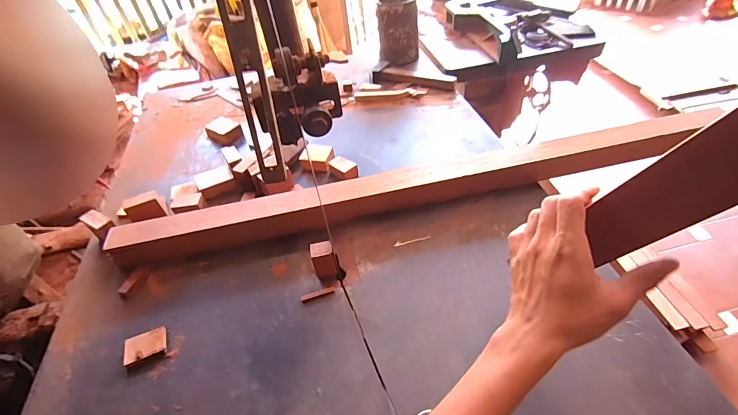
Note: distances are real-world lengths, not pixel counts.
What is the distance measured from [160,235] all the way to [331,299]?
31.1 centimetres

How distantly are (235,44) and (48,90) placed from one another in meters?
1.98

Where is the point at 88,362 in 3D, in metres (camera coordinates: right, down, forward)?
(-0.407, 0.225, 0.566)

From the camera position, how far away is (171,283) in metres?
0.65

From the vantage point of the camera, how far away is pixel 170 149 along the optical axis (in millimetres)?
964

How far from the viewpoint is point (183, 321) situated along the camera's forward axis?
23.50 inches

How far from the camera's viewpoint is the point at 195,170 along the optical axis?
895 millimetres

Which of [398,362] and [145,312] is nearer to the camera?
[398,362]

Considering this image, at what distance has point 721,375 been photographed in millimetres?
1199

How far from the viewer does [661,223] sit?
0.984ft

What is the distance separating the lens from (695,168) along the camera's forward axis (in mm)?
266

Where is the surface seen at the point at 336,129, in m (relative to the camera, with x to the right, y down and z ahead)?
(-0.076, -0.187, 0.933)

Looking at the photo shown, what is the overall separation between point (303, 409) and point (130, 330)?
30.9cm

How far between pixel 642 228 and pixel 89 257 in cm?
84.2

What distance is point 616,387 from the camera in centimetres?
46.1

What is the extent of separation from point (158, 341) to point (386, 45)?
37.32 inches

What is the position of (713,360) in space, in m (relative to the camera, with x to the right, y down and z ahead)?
(1.129, 0.500, 1.213)

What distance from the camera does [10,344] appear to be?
659 millimetres

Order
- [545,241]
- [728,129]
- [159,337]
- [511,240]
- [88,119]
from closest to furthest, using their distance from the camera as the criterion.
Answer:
[728,129] < [545,241] < [511,240] < [159,337] < [88,119]

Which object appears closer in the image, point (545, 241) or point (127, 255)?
point (545, 241)

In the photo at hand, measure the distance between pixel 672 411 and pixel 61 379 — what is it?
795 mm

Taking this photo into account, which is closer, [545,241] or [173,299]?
[545,241]

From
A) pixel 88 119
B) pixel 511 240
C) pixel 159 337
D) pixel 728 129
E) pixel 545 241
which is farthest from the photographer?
pixel 88 119
